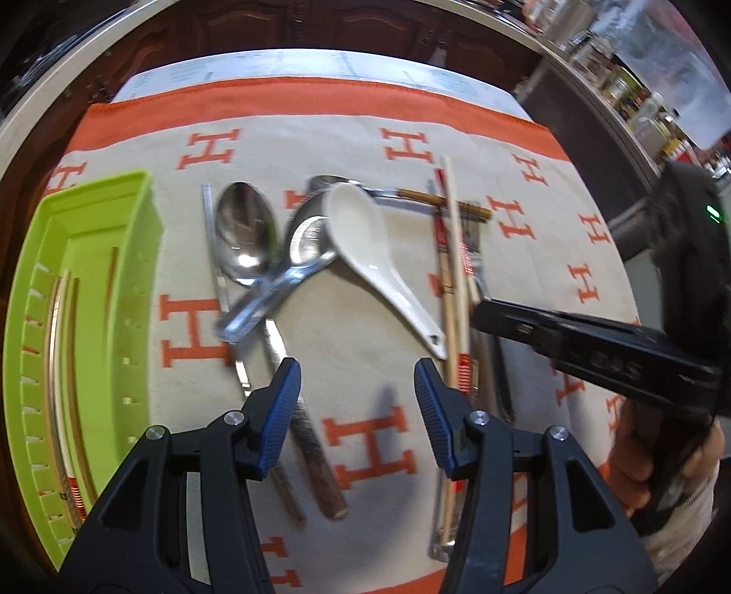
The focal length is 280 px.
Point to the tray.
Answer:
(92, 292)

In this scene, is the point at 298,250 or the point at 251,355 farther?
the point at 298,250

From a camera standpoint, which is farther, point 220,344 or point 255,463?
point 220,344

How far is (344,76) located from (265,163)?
19.1 centimetres

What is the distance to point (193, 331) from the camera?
140mm

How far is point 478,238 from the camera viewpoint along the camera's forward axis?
0.205 meters

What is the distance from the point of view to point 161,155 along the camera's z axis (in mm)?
179

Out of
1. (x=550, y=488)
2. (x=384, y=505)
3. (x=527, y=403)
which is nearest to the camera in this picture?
(x=550, y=488)

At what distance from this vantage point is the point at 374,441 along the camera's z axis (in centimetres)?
13.9

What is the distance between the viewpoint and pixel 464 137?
10.32 inches

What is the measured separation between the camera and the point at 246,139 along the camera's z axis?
199 millimetres

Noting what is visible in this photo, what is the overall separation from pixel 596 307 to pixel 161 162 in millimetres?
442

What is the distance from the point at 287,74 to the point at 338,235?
25.8cm

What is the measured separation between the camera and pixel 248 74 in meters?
0.249

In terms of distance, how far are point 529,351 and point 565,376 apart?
0.051m

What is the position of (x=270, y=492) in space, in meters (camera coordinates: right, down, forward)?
(-0.048, 0.111, 0.117)

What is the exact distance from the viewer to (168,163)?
177 millimetres

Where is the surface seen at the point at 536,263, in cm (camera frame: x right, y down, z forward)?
(16.0, -2.1, 21.6)
